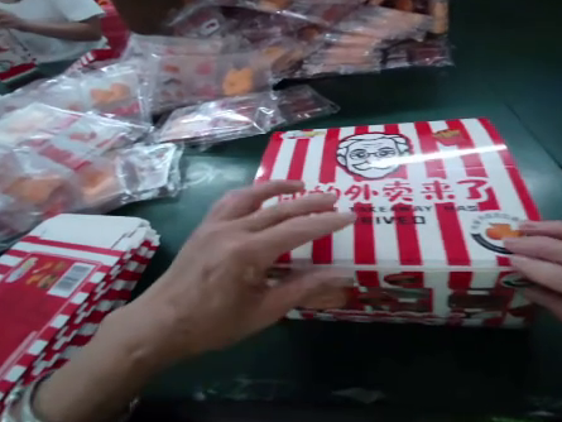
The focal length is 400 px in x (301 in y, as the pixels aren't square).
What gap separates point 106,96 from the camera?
2.307ft

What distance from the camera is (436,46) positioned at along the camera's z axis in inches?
28.00

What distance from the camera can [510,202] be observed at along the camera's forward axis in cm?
27.5

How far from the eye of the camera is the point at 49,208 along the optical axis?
0.538m

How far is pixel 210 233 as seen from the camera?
23.4cm

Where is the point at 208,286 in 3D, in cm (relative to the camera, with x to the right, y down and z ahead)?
(-3.7, 5.0, 22.2)

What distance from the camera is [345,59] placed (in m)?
0.721

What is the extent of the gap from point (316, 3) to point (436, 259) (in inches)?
29.76

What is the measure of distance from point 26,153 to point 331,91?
0.567 m

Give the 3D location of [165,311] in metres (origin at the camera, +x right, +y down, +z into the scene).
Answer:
(-0.060, 0.067, 0.226)

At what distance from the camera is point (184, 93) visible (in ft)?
2.281

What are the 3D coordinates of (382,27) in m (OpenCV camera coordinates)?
(0.193, -0.455, 0.674)

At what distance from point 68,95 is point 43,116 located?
100 millimetres

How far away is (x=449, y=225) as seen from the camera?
27.2cm

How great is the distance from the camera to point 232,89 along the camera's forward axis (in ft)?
2.231
